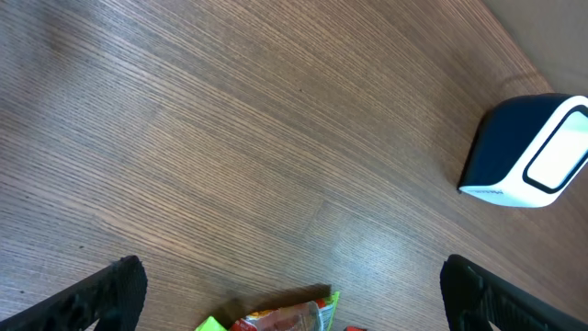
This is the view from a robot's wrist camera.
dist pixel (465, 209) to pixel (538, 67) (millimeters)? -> I'd say 211 millimeters.
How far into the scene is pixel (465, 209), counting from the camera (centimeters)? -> Somewhere near 36.0 centimeters.
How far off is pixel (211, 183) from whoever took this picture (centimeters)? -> The camera is 24.7 centimeters from pixel (211, 183).
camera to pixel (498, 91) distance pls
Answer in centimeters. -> The depth is 36.0 centimeters.
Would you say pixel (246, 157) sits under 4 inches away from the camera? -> nope
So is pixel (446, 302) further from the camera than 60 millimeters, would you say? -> yep
